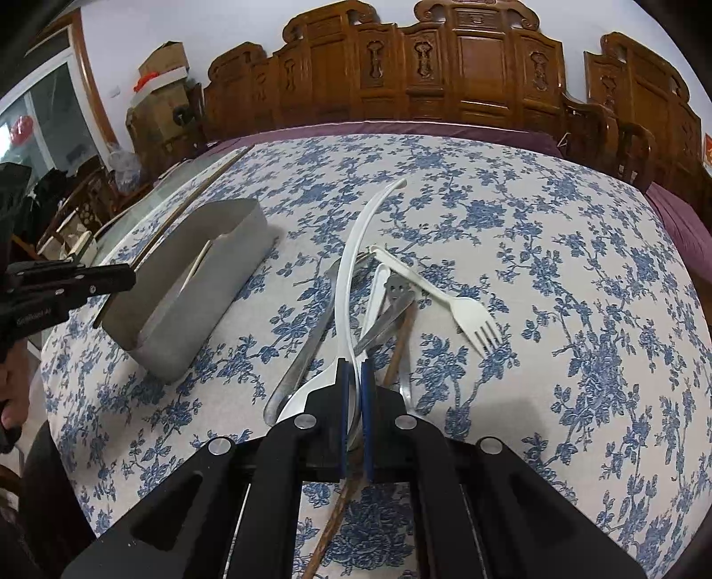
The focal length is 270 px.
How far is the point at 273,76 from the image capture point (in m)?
1.09

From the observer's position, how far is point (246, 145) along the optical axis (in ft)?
3.87

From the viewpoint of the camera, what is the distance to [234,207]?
11.80 inches

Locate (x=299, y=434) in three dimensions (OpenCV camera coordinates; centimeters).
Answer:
(-1.6, 3.9, 7.3)

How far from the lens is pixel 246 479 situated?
63mm

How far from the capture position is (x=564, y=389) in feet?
0.47

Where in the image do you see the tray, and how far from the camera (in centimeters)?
[187,303], 20.1 centimeters

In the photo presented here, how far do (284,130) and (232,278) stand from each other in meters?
1.30

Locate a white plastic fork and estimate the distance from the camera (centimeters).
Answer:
(463,311), 17.8 centimeters

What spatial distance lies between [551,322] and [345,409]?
0.608 feet

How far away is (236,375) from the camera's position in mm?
199

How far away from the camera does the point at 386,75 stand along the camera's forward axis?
35.12 inches

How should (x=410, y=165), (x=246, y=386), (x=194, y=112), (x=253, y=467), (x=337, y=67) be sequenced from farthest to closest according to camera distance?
1. (x=194, y=112)
2. (x=337, y=67)
3. (x=410, y=165)
4. (x=246, y=386)
5. (x=253, y=467)

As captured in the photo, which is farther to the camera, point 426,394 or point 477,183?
point 477,183

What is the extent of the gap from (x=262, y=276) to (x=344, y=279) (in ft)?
0.55

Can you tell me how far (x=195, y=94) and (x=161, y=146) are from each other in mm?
516

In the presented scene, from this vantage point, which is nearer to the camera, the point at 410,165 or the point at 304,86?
the point at 410,165

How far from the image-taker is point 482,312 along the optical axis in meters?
0.18

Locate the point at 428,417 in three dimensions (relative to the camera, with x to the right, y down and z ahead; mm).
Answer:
(46, 73, 156)

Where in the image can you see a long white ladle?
(356, 232)
